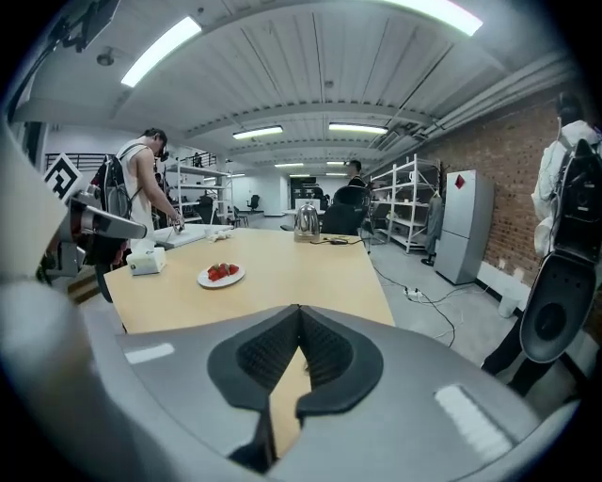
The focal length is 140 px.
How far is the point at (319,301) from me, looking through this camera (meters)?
around 0.324 m
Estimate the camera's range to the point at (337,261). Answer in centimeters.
around 55.5 cm
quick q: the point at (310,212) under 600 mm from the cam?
no
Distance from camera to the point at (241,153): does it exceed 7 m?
no
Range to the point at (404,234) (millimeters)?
around 3276 mm
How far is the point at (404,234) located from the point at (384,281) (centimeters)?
around 235.7 cm
